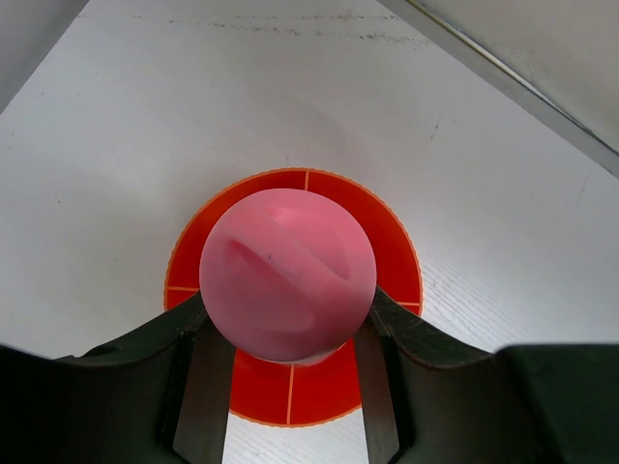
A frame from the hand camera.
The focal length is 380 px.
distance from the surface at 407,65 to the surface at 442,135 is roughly seven centimetres
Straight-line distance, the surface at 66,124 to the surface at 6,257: eleven centimetres.
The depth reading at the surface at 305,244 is ten centimetres.
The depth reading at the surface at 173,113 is thirty centimetres.
